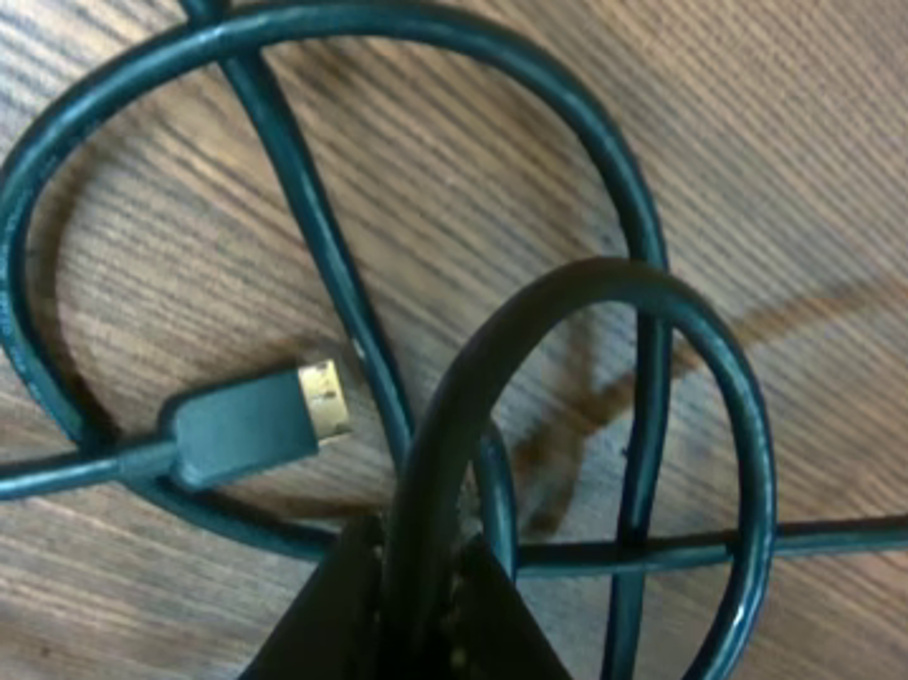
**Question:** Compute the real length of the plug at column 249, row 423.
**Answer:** around 2.6 cm

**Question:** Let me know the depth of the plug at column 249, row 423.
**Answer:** around 12.4 cm

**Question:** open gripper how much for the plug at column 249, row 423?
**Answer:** around 1.4 cm

